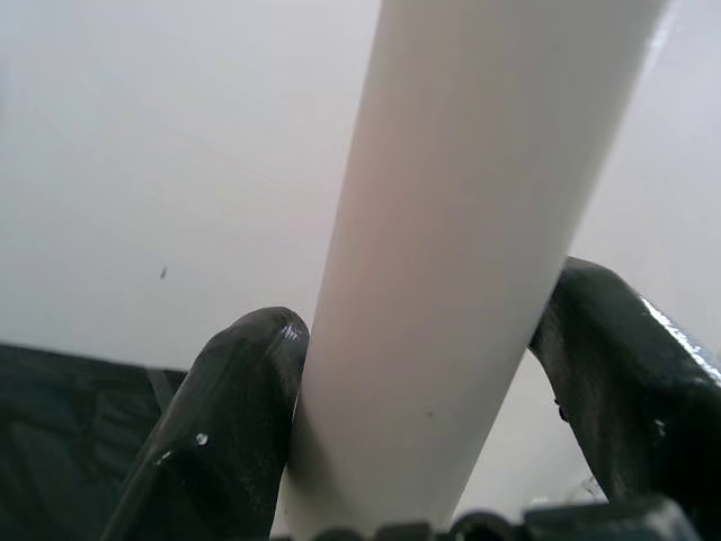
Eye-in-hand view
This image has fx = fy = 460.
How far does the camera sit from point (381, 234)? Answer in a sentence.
The depth is 6.5 centimetres.

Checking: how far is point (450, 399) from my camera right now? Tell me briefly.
7.2 centimetres from the camera.

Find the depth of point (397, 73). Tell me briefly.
About 6.1 centimetres from the camera.

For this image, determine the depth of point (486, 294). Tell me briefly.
About 6.5 centimetres.

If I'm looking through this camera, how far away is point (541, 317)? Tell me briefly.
Somewhere near 7.6 centimetres.

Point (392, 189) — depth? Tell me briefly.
6.3 centimetres from the camera.

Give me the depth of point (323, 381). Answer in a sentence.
Point (323, 381) sits about 7.4 centimetres away.

